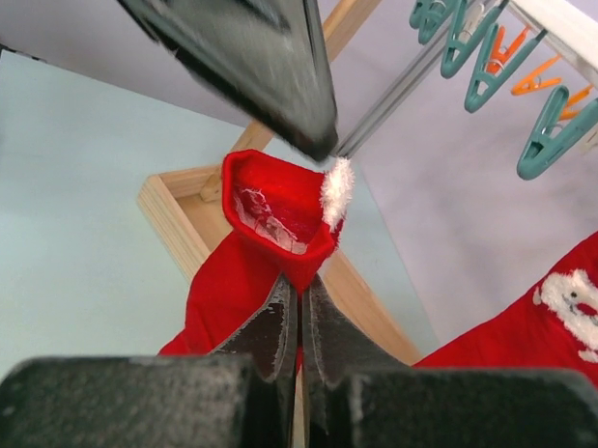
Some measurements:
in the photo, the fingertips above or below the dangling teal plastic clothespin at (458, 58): below
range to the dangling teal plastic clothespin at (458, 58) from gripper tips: 26.0 centimetres
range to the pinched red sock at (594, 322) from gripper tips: 20.5 centimetres
